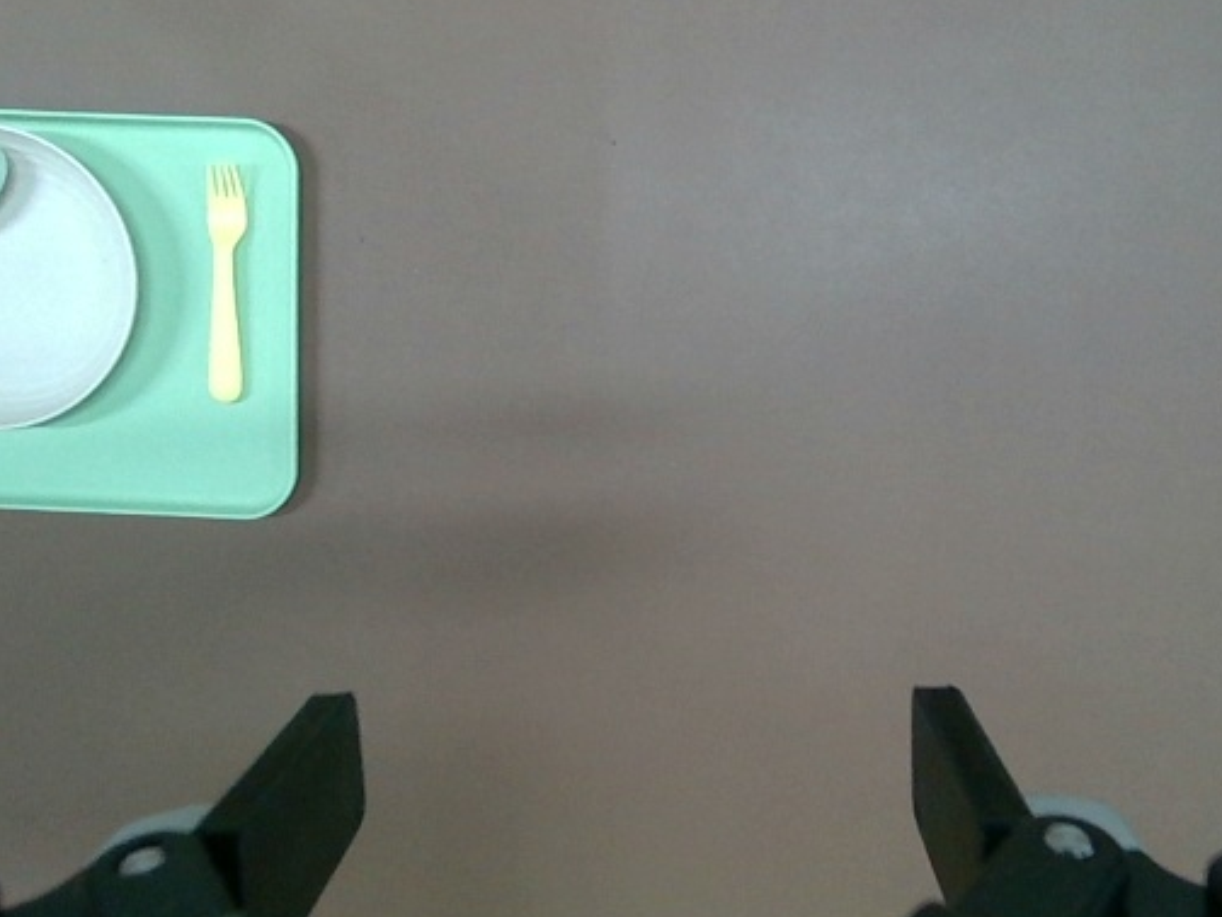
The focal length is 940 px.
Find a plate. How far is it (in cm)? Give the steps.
Position in the image: (27, 328)
Edges: (27, 134), (27, 425)
Span in the image = 425 - 134 = 291 px
Actual span: about 19.0 cm
Depth = focal length * actual span / span in the image = 940 * 19.0 / 291 = 61.4 cm
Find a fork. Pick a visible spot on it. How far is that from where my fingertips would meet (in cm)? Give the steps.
Where the fingertips would meet: at (637, 704), depth: about 16.4 cm
Fork: at (226, 200), depth: about 61.7 cm
Forward = object depth - fingertip depth = 61.7 - 16.4 = 45.3 cm
Right of the fingertips: about -30.2 cm
Down from the fingertips: about -16.7 cm
Total distance = sqrt(forward^2 + right^2 + down^2) = sqrt(45.3^2 + (-30.2)^2 + (-16.7)^2) = 56.9 cm
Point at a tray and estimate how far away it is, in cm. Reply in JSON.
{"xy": [146, 445], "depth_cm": 63.2}
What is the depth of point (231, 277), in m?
0.622
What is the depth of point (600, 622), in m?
0.642
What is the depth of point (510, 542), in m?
0.639
